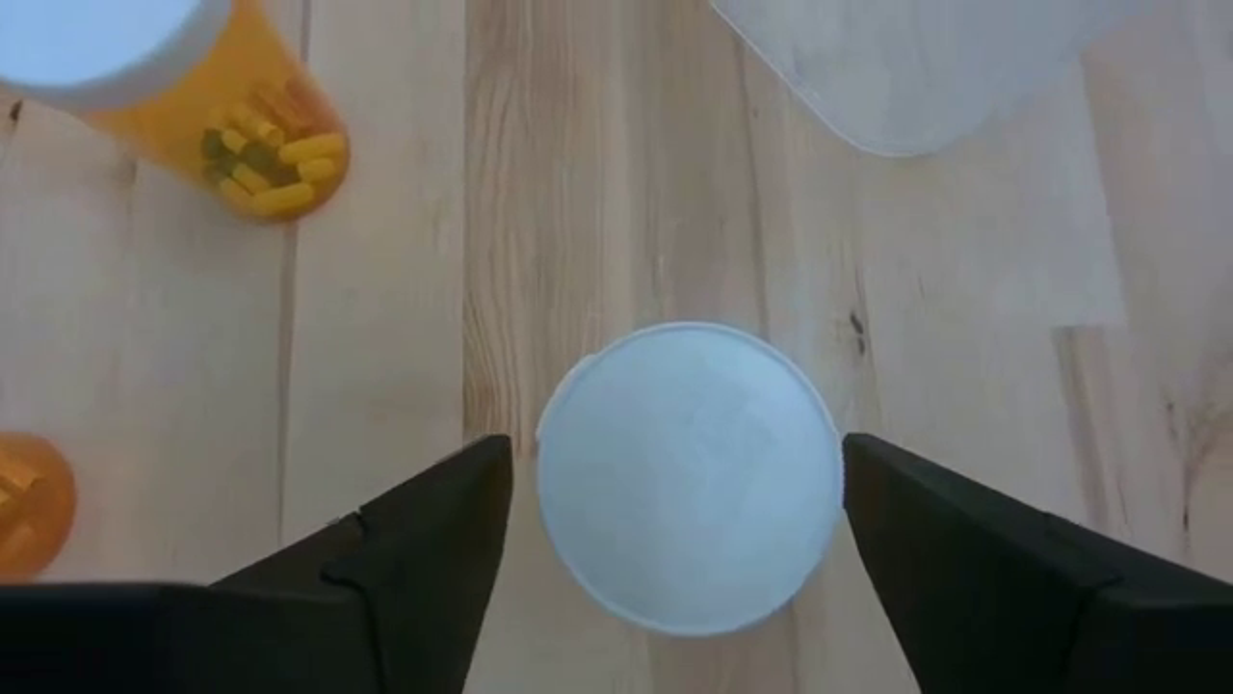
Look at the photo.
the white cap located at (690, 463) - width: 4 cm
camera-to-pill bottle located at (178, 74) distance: 10 cm
